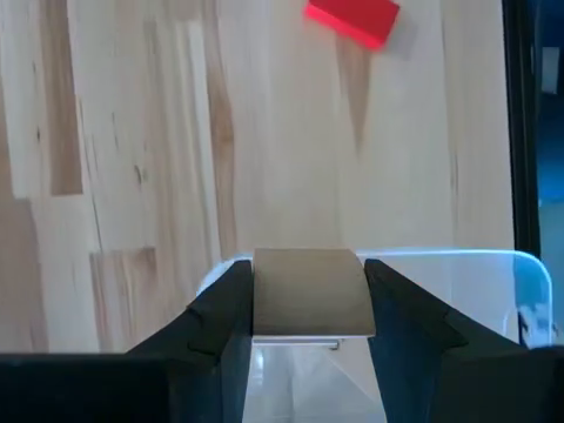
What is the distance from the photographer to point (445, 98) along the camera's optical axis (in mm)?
288

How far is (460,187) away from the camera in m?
0.291

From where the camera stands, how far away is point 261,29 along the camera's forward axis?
0.874 ft

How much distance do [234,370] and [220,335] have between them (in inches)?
0.53

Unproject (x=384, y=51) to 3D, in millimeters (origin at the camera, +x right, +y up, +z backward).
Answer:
(75, 117, -280)

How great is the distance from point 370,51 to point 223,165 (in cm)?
13.5

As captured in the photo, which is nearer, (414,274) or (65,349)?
(65,349)

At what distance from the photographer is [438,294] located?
0.291 m

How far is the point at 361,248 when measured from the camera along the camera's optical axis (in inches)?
11.07

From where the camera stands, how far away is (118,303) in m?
0.257

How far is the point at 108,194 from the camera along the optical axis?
0.254m

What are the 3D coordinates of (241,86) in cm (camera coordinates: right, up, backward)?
(-2.8, 8.7, -26.5)

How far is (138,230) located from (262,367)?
12.8cm

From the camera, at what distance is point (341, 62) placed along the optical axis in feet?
0.904

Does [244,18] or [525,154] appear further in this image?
[525,154]

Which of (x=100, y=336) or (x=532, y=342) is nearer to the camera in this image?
(x=532, y=342)

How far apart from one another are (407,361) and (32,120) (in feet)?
0.886
